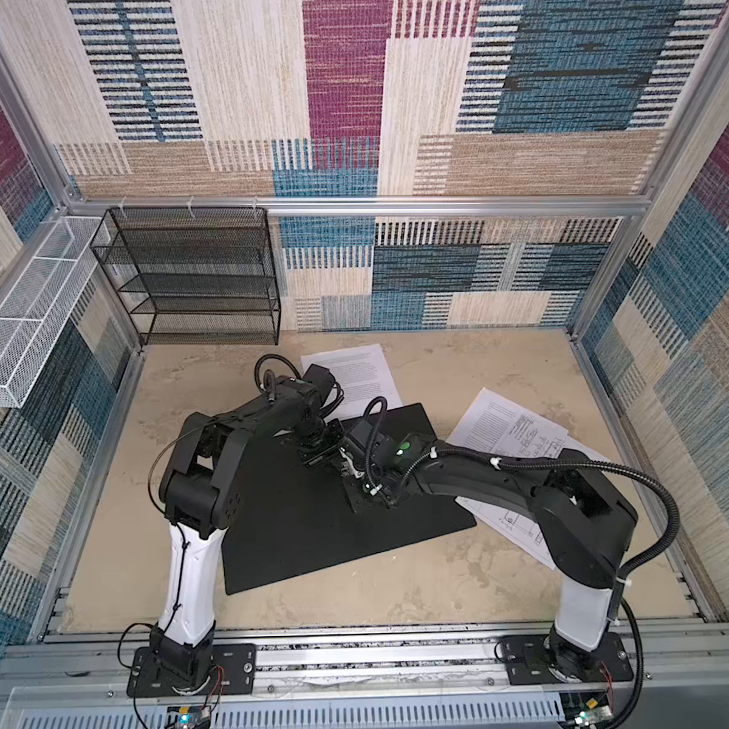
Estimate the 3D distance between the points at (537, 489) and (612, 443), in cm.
65.1
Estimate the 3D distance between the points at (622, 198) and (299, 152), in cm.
68.0
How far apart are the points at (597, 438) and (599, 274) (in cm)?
39.6
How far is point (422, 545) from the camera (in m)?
0.883
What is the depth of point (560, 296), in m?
1.196
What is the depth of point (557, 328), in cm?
126.4
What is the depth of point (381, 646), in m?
0.782
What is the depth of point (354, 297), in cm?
119.4
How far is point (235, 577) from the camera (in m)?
0.849
